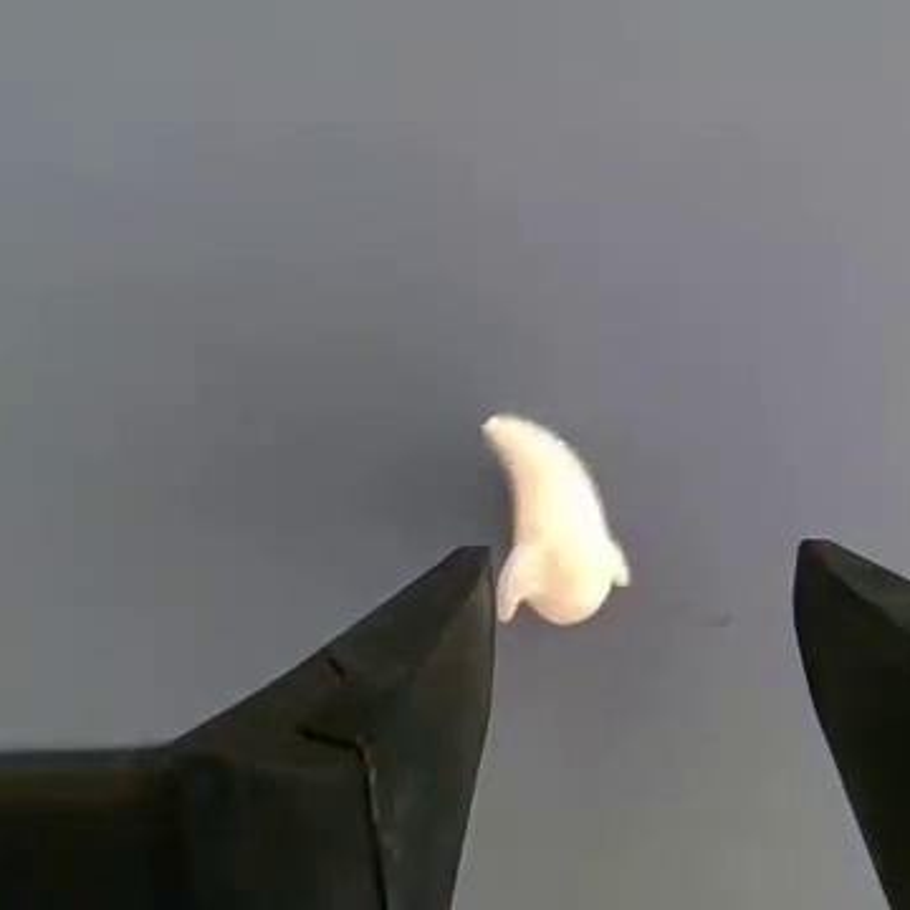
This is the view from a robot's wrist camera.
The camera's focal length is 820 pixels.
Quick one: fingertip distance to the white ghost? 16 millimeters
